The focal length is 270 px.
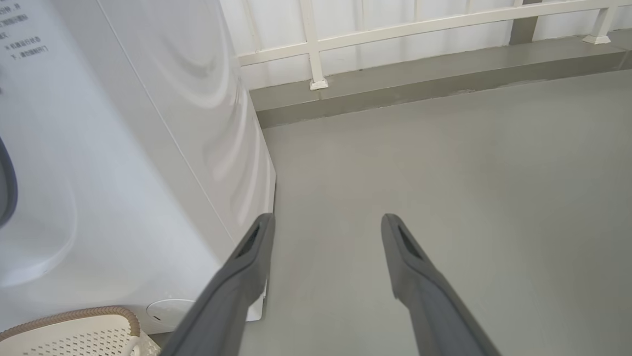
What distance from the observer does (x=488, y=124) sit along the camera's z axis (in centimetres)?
85.1

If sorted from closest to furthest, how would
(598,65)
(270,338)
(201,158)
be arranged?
(201,158) < (270,338) < (598,65)

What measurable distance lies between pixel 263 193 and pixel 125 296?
32.0cm

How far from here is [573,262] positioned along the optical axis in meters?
0.456

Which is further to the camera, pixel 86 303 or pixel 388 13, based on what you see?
pixel 388 13

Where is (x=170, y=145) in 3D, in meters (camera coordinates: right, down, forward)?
(-0.151, -0.033, 0.280)

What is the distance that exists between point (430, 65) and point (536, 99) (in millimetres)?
414

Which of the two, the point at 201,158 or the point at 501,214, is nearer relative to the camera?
the point at 201,158

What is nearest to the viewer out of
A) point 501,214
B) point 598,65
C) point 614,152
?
point 501,214

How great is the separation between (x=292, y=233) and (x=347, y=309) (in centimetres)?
22.2

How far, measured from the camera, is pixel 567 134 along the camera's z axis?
0.746 meters

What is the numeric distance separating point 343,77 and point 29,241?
1120 mm

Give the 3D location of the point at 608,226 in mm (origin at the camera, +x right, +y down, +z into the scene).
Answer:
(580, 95, 499)

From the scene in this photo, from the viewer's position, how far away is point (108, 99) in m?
0.210

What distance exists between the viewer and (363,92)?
1033 millimetres

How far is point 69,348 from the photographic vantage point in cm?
40.7

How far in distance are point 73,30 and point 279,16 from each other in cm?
100.7

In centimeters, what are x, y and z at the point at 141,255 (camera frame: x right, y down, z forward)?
(-21.2, 9.4, 31.6)

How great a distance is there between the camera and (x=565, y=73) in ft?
3.319

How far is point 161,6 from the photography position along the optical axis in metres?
0.313

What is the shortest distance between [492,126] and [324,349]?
80.4 centimetres

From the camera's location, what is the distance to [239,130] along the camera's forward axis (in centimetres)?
52.9

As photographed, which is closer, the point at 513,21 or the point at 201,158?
the point at 201,158
